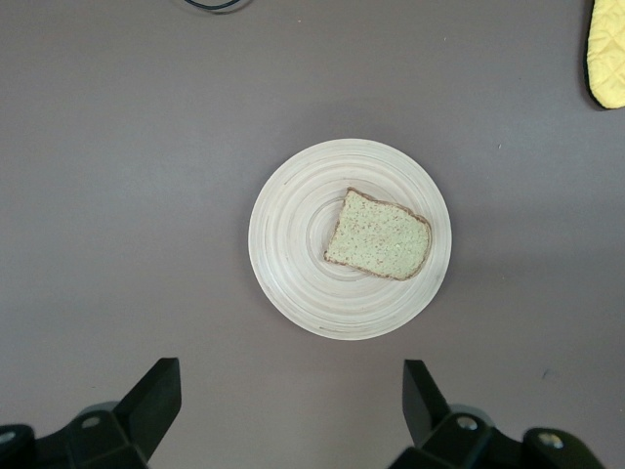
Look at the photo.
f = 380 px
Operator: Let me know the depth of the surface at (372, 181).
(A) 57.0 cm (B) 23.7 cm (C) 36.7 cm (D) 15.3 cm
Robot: A
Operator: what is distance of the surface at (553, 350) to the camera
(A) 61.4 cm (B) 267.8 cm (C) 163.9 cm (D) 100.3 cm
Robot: A
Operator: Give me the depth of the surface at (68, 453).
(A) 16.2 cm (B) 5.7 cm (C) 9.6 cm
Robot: C
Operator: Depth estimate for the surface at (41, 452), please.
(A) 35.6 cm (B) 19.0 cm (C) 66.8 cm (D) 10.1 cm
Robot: D
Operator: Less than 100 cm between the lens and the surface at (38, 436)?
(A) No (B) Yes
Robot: B
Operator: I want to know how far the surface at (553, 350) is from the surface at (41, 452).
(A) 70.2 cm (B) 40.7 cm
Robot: A
